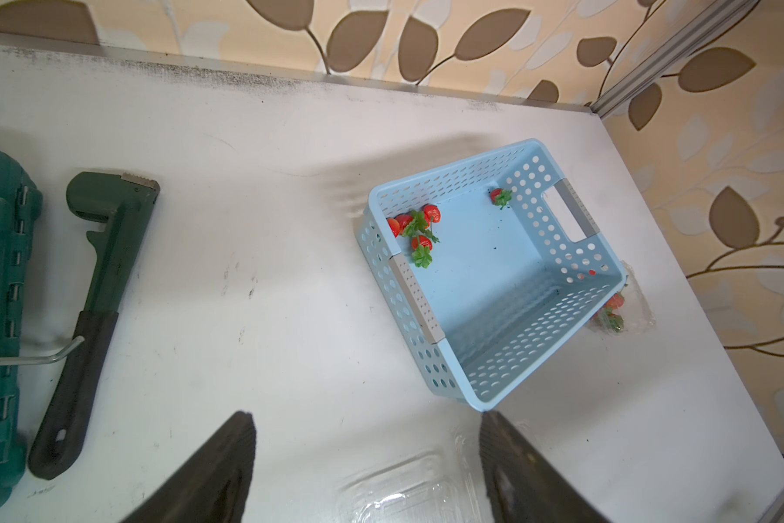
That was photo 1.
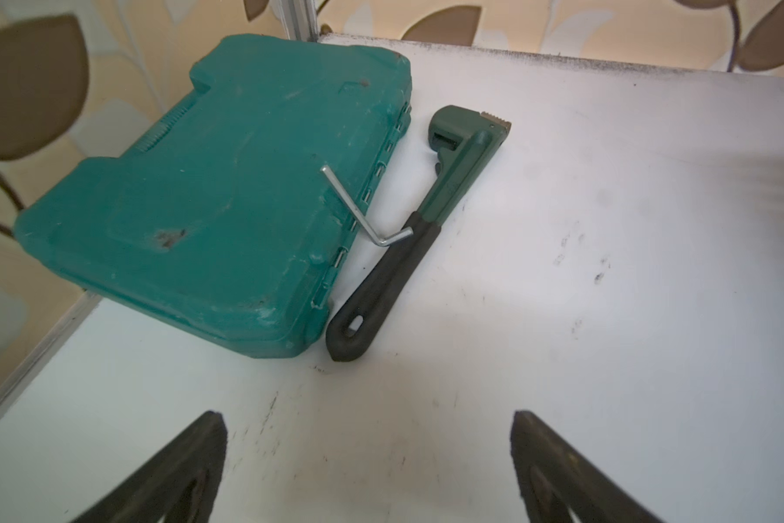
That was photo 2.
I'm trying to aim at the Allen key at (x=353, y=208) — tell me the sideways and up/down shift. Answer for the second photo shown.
Left by 0.3 inches and up by 1.4 inches.
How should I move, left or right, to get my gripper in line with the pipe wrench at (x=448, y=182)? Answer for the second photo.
Right.
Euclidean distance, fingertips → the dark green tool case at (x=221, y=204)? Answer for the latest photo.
5.3 inches.
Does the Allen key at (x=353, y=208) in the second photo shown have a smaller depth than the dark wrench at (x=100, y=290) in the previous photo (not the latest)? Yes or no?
Yes.
